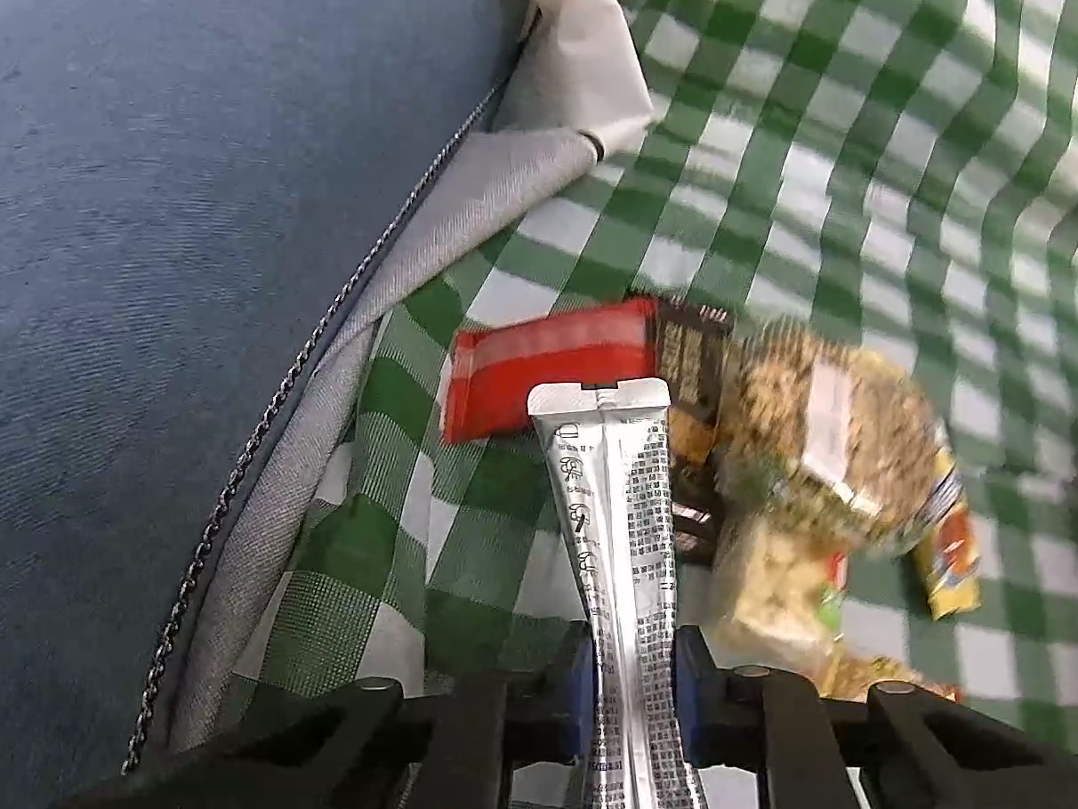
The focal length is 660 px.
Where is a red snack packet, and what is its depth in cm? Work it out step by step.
Pixel: (592, 344)
Endpoints: (448, 388), (653, 351)
Apparent size = √((653 - 448)² + (388 - 351)²) = 208 px
Physical size ≈ 7.8 cm
Distance = focal length · physical size / apparent size = 660 · 7.8 / 208 = 24.8 cm
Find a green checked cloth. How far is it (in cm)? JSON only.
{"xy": [1027, 140], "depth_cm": 36.3}
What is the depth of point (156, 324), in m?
0.11
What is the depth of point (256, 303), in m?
0.15
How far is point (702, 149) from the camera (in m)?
0.38
